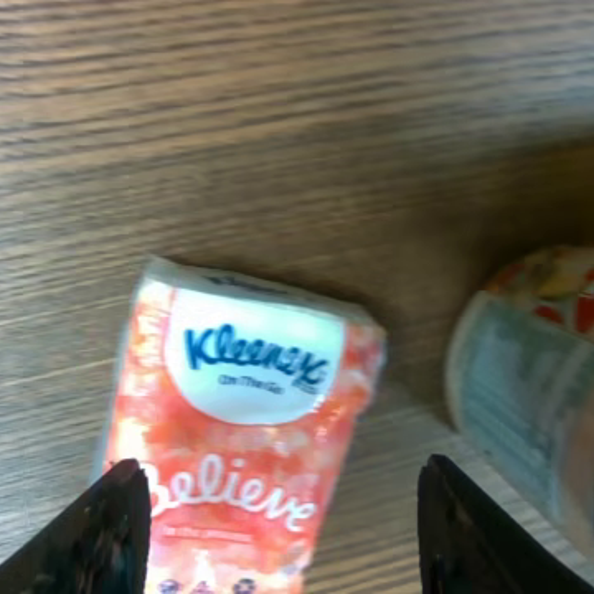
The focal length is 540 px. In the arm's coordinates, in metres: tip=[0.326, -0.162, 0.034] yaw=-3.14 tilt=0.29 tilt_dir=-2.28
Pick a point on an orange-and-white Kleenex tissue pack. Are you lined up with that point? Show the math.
Orange-and-white Kleenex tissue pack: at (251, 355)
Spot straight below the gripper: (261, 416)
Error right in the picture ~ -0.002 m
Error up in the picture ~ 0.015 m
Picture right, in the arm's axes = (cos(yaw), sin(yaw)) = (cos(-3.14), sin(-3.14)) = (-1.000, -0.002)
Picture up, in the arm's axes = (-sin(yaw), cos(yaw)) = (0.002, -1.000)
Move = error right * picture right + error up * picture up = -0.002 * (-1.000, -0.002) + 0.015 * (0.002, -1.000) = (0.002, -0.015) m
New position = tip + move = (0.326, -0.162) + (0.002, -0.015) = (0.328, -0.177) m
Distance to move = sqrt(0.002**2 + (-0.015)**2) = 0.015 m
Lined up (within 0.02 m)? 0.015 < 0.02, so yes
